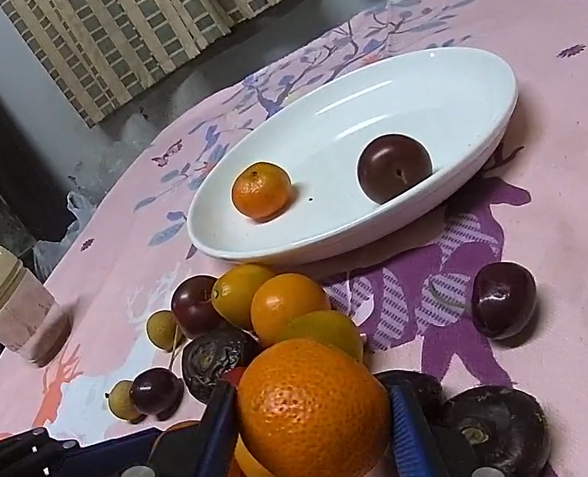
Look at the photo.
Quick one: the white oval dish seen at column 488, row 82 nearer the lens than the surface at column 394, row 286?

No

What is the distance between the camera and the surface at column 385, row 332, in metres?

Approximately 0.198 metres.

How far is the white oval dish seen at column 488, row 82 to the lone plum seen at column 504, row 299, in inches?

Looks like 7.9 inches.

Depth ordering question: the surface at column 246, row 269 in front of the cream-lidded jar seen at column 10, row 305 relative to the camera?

Yes

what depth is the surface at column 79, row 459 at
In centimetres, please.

I'd say 16.8 centimetres.

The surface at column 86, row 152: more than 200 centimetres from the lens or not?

No

